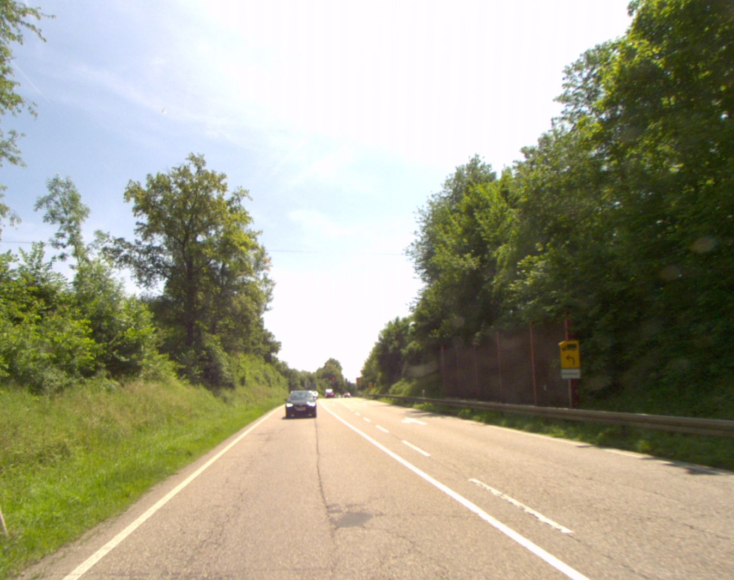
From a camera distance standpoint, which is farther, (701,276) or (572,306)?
(572,306)

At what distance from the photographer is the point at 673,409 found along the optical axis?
1512cm

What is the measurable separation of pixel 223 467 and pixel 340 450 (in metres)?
3.30

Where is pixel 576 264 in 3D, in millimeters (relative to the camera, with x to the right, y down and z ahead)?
(7972, -762, 21792)

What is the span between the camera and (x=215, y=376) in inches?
1519

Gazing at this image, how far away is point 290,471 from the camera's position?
30.9 feet

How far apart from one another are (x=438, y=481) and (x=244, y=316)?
30.9 meters

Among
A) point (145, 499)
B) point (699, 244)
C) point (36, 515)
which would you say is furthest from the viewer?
point (699, 244)

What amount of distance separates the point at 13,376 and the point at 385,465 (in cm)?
1071

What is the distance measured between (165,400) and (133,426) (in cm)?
443

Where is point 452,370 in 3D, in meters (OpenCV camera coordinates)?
(5.69, 5.76, 35.84)

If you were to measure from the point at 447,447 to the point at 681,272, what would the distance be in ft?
29.9

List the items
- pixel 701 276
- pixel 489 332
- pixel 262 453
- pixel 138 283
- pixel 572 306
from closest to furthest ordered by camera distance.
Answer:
pixel 262 453, pixel 701 276, pixel 572 306, pixel 489 332, pixel 138 283

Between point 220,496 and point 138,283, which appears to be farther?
point 138,283

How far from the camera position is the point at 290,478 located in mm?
8512

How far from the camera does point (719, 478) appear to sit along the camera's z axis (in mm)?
8508

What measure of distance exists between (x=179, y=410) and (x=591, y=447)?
16632mm

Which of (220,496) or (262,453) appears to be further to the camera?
(262,453)

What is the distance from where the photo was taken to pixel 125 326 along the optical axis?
781 inches

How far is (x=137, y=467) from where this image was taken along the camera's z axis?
8.60 meters

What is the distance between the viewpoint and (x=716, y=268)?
50.7 feet

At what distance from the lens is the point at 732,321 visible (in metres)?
14.3

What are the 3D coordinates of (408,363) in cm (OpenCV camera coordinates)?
(544, 1046, 7095)
